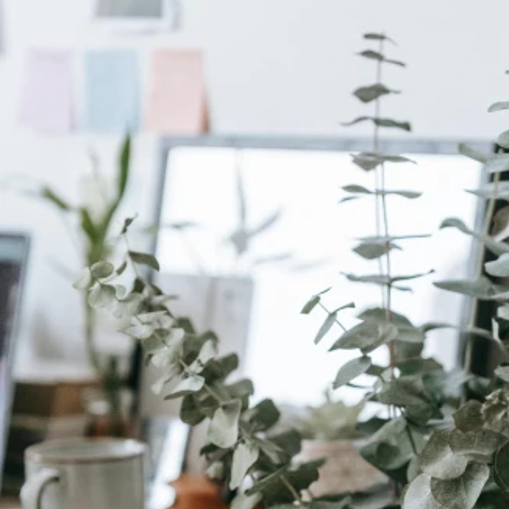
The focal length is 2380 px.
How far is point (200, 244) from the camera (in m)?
2.16
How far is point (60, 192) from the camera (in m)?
2.42
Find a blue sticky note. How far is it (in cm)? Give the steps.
Position in the image: (111, 91)
Edge pixels: (111, 50), (111, 133)
Size in pixels = 133 - 50 = 83 px
Real size ~ 8.2 cm
Distance = focal length * real size / size in pixels = 2380 * 8.2 / 83 = 235.1 cm
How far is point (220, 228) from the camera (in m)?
2.15
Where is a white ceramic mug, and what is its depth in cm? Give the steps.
Position in the image: (85, 491)
Edge pixels: (21, 495), (142, 486)
Size in pixels = sqrt((142 - 21)**2 + (495 - 486)**2) = 121 px
Real size ~ 9.7 cm
Distance = focal length * real size / size in pixels = 2380 * 9.7 / 121 = 190.8 cm
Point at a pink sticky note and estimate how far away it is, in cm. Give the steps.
Position in the image: (177, 94)
Edge pixels: (177, 50), (177, 135)
Size in pixels = 135 - 50 = 85 px
Real size ~ 8.0 cm
Distance = focal length * real size / size in pixels = 2380 * 8.0 / 85 = 224.0 cm
